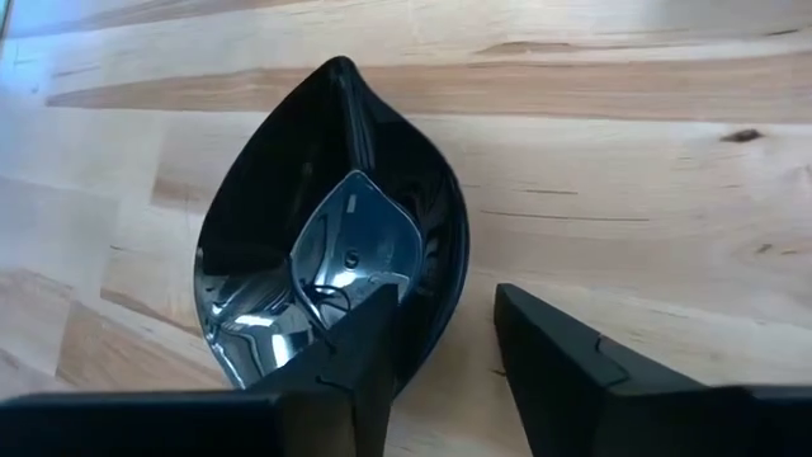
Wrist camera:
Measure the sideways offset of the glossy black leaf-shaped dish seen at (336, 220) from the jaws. left: 3.5 cm
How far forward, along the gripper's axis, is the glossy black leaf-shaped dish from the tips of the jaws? 2.9 cm
